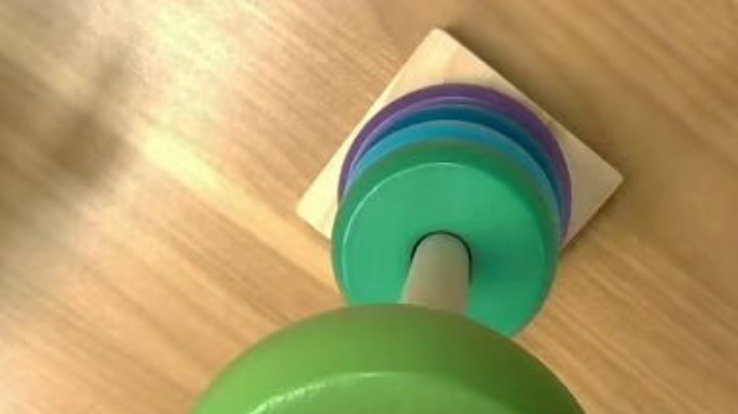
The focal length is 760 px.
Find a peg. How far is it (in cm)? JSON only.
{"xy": [436, 275], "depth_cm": 16.6}
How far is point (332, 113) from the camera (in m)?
0.284
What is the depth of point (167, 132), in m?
0.293
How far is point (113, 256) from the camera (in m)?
0.309
